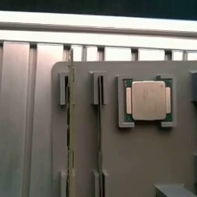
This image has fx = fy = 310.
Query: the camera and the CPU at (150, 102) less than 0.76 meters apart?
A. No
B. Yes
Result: B.
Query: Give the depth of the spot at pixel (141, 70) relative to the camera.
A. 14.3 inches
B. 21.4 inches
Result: A.
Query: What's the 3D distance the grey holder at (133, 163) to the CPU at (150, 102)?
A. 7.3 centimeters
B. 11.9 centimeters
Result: A.
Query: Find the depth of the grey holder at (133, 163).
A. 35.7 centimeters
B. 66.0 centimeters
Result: A.
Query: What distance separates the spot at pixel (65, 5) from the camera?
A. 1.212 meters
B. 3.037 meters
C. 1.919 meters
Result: A.
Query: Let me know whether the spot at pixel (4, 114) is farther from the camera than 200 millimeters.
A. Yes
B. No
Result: A.
